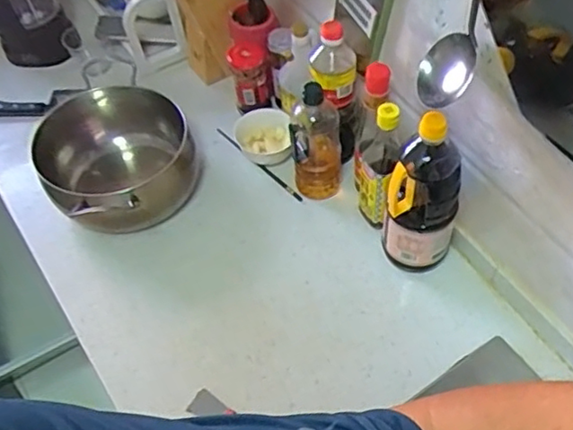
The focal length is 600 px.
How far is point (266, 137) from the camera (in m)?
1.071
